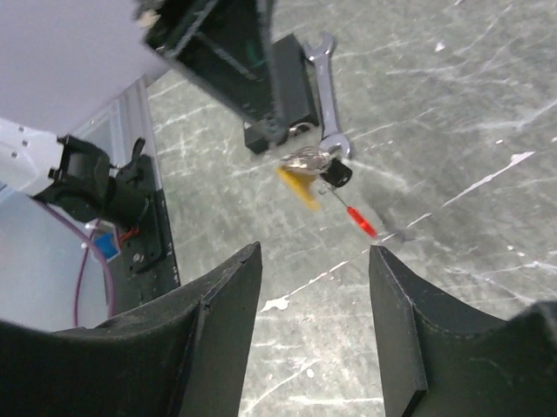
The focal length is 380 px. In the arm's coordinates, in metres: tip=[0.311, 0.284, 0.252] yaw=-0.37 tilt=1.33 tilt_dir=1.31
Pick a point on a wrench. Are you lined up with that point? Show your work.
Wrench: at (335, 142)
Where the gripper would land if it went straight down: (431, 327)
Error right in the picture ≈ -0.089 m
Error up in the picture ≈ 0.221 m
Picture right, in the arm's axes = (cos(yaw), sin(yaw)) = (cos(-0.37), sin(-0.37)) = (0.932, -0.362)
Picture up, in the arm's axes = (-sin(yaw), cos(yaw)) = (0.362, 0.932)
Move = error right × picture right + error up × picture up = -0.089 × (0.932, -0.362) + 0.221 × (0.362, 0.932) = (-0.003, 0.238) m
Target = tip + move = (0.311, 0.284) + (-0.003, 0.238) = (0.308, 0.522) m
Distance to move = √((-0.003)² + 0.238²) = 0.238 m
Lined up (within 0.02 m)? 0.238 ≥ 0.02, so no
